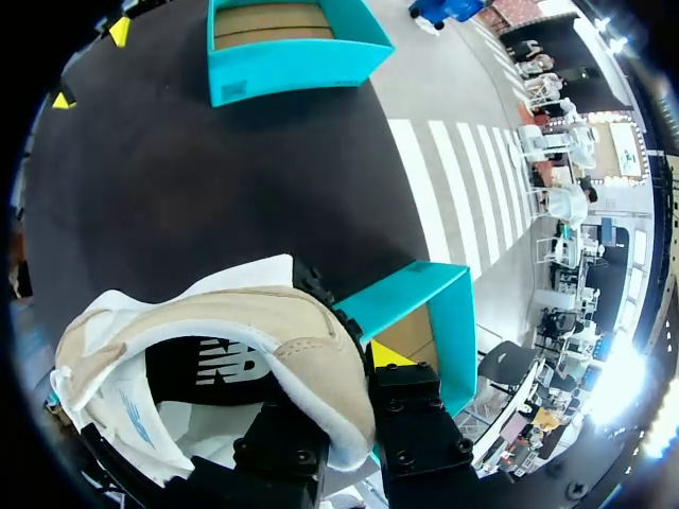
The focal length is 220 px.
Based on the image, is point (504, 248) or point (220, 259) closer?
point (220, 259)

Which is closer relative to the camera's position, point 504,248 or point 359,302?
point 359,302

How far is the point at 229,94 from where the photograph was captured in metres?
0.24

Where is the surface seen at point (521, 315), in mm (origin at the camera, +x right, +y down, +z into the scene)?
(2581, 844, 2679)

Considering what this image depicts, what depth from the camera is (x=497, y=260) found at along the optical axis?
2062 mm

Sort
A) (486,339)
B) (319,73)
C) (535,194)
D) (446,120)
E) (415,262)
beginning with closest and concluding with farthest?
(319,73)
(415,262)
(446,120)
(486,339)
(535,194)

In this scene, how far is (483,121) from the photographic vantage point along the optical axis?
6.113 feet

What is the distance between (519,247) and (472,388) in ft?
9.02

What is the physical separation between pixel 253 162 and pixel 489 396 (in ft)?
12.53

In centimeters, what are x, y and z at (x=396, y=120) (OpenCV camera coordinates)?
(29.4, -99.1, 133.4)

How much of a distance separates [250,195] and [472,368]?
56.4 centimetres

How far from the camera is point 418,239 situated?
469 millimetres

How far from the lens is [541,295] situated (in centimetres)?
287.8

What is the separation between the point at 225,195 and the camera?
0.967ft

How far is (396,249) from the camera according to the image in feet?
1.46

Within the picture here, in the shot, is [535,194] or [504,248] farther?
[535,194]

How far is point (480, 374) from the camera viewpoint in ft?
4.17

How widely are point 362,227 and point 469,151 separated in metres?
1.96

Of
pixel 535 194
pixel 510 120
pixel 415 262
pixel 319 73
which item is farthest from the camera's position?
pixel 535 194

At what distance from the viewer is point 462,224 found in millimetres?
1711

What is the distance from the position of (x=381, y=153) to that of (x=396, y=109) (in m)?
1.29

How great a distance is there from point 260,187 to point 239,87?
0.592 feet

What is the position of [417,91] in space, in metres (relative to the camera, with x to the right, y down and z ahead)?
(0.520, -1.399, 1.404)
